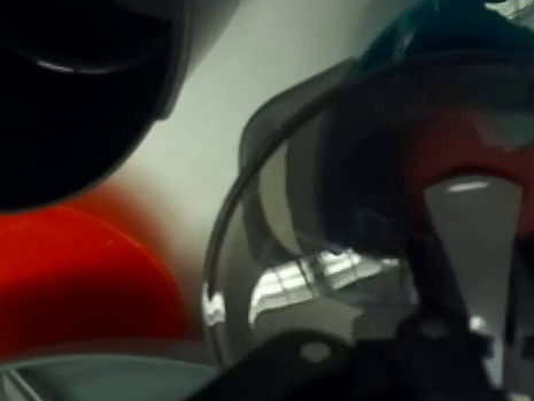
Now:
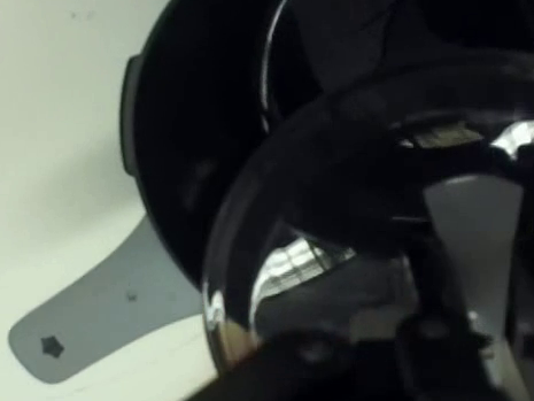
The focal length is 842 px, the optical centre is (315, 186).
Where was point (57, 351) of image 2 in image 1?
out of view
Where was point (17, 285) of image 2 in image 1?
out of view
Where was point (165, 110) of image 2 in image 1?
out of view
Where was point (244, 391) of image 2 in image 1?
on the gripper
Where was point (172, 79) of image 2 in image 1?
out of view
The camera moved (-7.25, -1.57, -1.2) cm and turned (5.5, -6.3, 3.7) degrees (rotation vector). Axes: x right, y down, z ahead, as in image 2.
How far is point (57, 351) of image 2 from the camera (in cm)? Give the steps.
Same point in image 1: out of view, so can't triangulate
Estimated depth ≈ 25.1 cm
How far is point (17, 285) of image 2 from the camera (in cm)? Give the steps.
Same point in image 1: out of view, so can't triangulate
Estimated depth ≈ 33.5 cm
